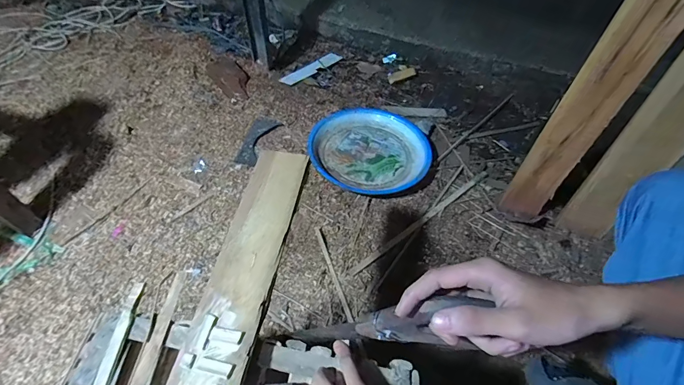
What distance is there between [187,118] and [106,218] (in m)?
0.431

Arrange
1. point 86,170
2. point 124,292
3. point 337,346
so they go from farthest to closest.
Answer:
point 86,170
point 124,292
point 337,346

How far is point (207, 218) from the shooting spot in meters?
1.042

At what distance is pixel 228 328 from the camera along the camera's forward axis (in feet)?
1.439

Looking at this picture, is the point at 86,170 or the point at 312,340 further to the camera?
the point at 86,170

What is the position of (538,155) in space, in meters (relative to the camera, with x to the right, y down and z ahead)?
(0.505, -0.094, 0.925)

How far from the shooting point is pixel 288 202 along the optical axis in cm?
53.8

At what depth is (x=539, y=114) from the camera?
1.384 meters

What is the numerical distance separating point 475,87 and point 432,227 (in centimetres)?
73.3

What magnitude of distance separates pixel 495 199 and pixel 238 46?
1.260m

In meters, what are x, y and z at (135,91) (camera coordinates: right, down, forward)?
(-0.775, -0.380, 1.355)

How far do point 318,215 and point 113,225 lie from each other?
0.591 metres

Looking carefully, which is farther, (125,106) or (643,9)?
(125,106)

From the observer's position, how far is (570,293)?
0.925ft

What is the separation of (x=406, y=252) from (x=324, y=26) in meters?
1.153

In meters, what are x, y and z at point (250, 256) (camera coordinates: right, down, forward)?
(-0.125, 0.086, 0.489)

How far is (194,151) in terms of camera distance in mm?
1177

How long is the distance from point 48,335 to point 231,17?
1520mm

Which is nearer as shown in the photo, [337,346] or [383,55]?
[337,346]

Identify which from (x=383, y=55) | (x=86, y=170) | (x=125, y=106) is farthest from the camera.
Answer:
(x=383, y=55)

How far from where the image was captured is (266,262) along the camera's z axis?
1.588 feet

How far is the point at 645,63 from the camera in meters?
0.703

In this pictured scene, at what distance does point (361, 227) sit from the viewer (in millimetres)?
1013
